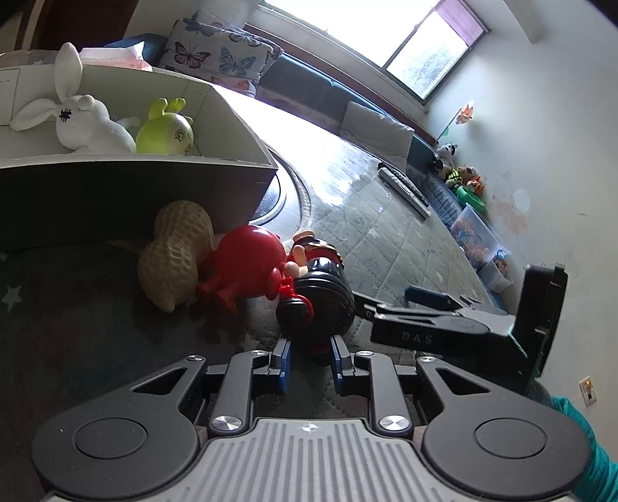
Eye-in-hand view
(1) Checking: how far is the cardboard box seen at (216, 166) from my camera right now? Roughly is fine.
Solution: 6 inches
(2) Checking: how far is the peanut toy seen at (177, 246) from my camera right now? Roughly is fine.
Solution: 6 inches
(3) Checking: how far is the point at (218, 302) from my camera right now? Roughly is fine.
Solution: 6 inches
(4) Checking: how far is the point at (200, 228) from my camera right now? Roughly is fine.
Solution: 6 inches
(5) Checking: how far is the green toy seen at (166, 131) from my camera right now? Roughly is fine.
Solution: 7 inches
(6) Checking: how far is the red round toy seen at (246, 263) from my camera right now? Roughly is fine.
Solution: 7 inches
